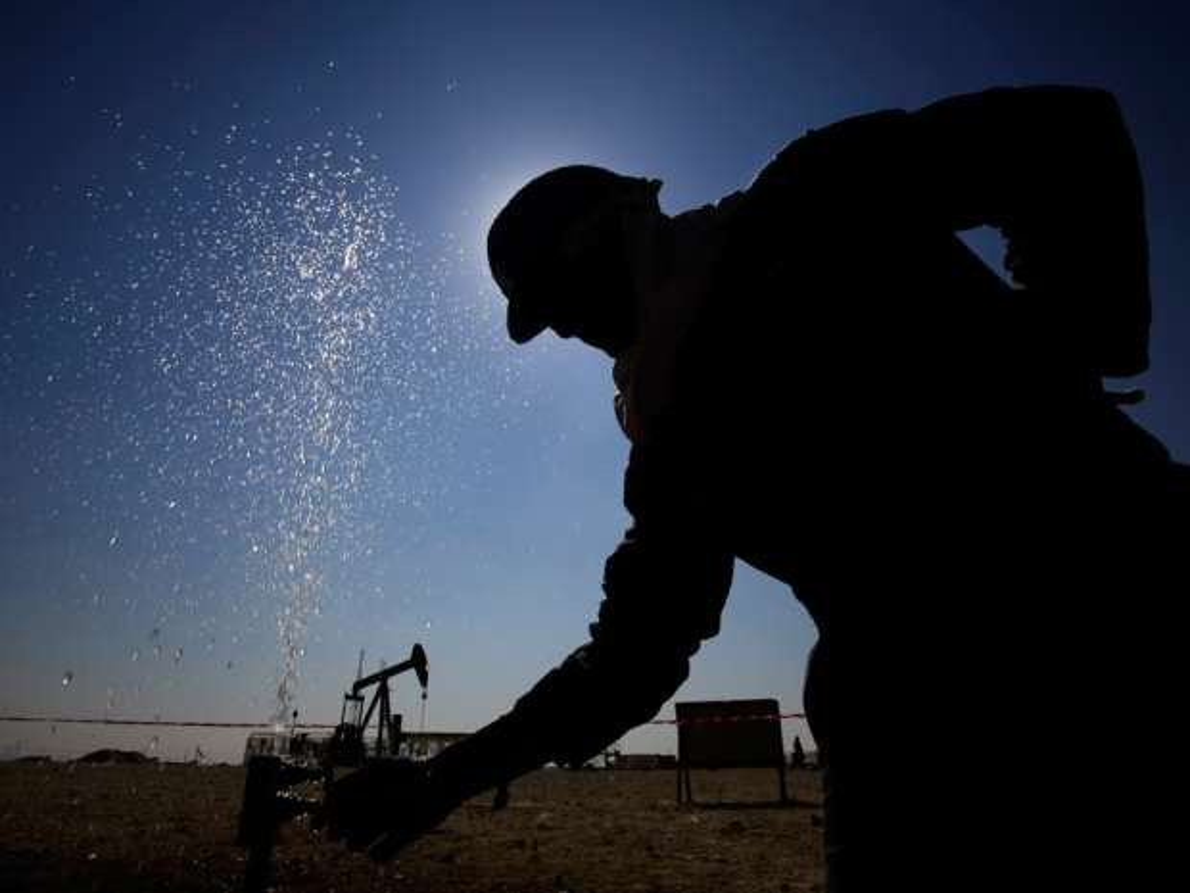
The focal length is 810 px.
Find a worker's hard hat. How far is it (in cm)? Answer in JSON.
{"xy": [544, 235], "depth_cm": 124.4}
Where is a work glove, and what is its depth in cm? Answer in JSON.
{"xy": [384, 807], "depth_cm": 96.7}
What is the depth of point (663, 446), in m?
0.92
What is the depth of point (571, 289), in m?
1.21
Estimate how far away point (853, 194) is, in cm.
82.6
